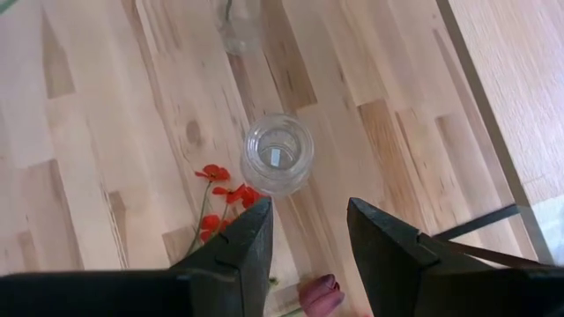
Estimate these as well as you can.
**Question:** Give a pixel on a maroon bloom, and its distance along the optical axis in m.
**Answer:** 319,295, 0.295 m

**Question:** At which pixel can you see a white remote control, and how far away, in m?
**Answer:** I'd need a view that shows the white remote control, and this one doesn't.

